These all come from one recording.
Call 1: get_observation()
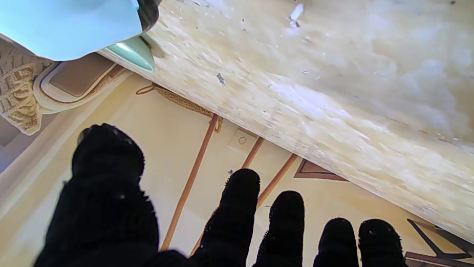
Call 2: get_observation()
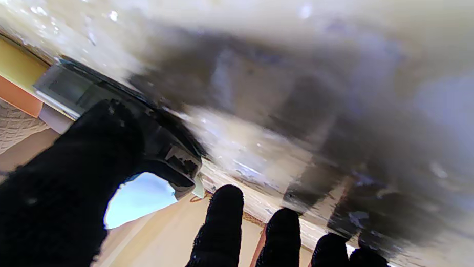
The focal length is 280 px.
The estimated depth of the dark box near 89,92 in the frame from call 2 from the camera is 11.3cm.
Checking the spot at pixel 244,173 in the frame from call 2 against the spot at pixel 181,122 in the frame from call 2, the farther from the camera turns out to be the spot at pixel 244,173 in the frame from call 2.
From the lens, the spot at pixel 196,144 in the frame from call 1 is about 56.1cm away.
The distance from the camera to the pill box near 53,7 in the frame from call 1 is 11.5cm.
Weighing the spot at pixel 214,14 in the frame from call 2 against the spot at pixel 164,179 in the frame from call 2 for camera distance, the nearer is the spot at pixel 214,14 in the frame from call 2.
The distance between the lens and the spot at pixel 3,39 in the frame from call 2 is 17.6cm.
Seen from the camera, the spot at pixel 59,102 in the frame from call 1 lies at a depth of 58.7cm.
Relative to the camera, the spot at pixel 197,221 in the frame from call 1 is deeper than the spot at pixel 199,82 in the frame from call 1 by 15.4cm.
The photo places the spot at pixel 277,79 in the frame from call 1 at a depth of 20.6cm.
